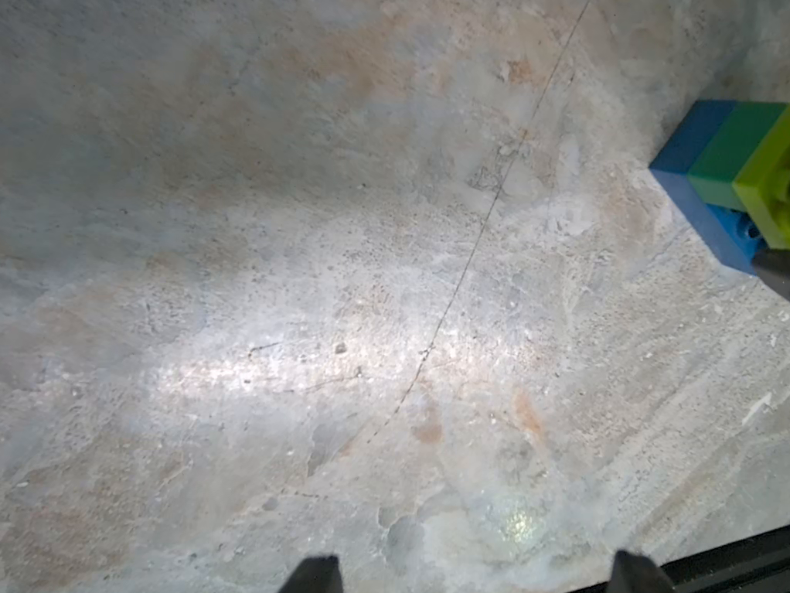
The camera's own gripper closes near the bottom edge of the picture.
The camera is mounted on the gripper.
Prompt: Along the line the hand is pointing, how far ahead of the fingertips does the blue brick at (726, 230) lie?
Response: ~12.1 cm

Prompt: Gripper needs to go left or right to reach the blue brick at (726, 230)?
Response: right

